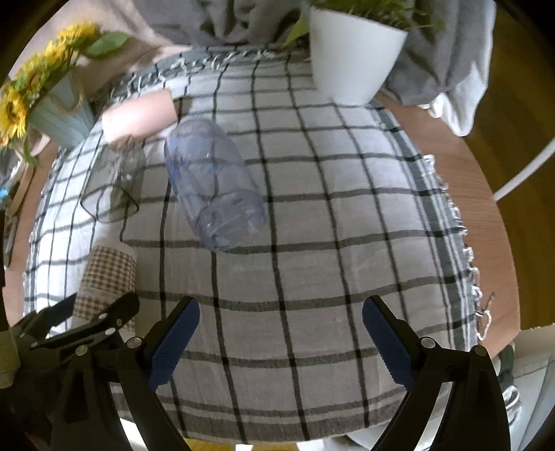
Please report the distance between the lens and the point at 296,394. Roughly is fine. 0.15 m
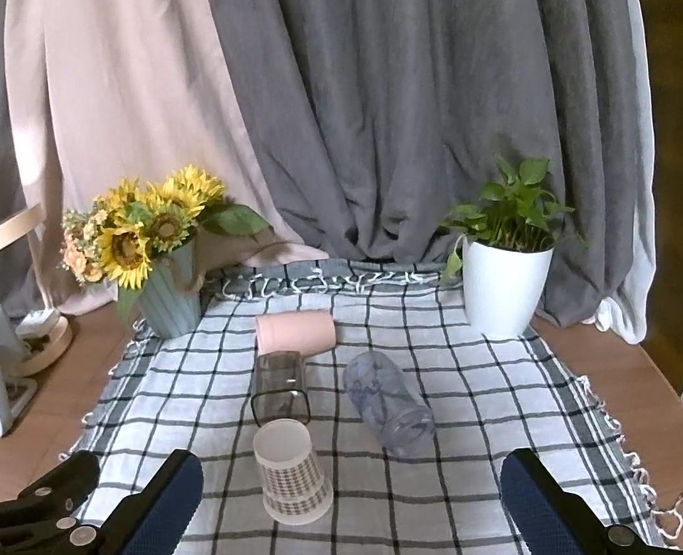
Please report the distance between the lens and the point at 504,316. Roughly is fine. 0.56 m
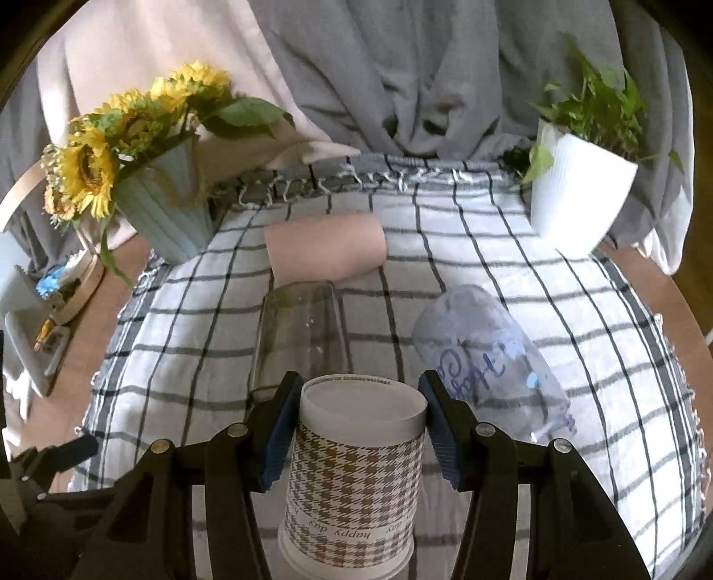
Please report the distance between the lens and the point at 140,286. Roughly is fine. 0.32 m
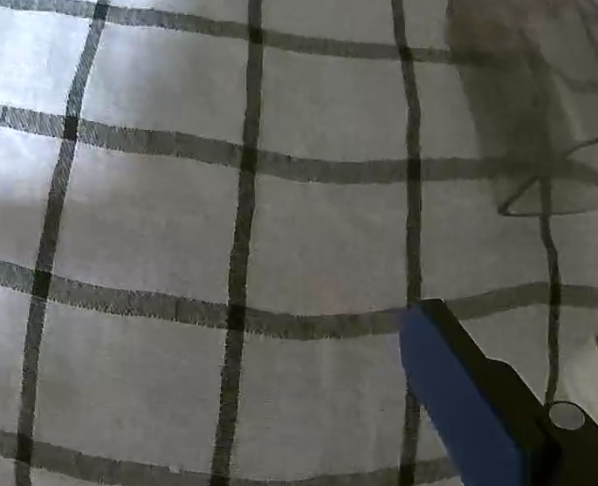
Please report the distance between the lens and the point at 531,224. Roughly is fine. 0.20 m
